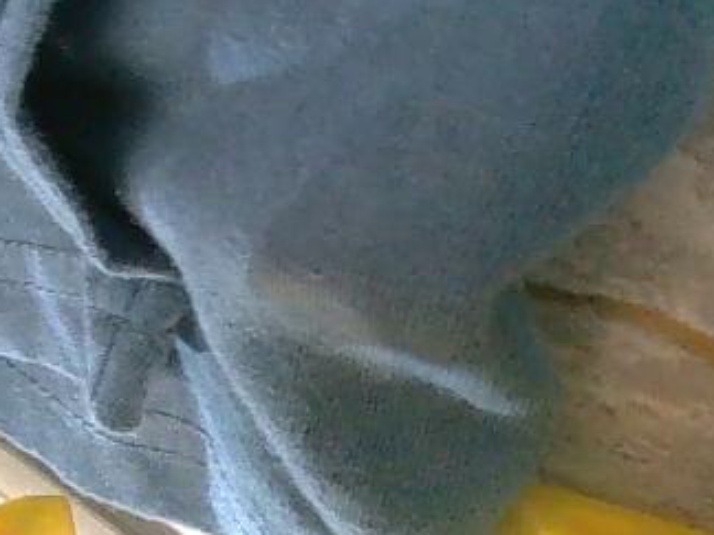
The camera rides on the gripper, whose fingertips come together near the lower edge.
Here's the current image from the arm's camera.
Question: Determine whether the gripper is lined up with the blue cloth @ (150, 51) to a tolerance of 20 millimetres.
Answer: No

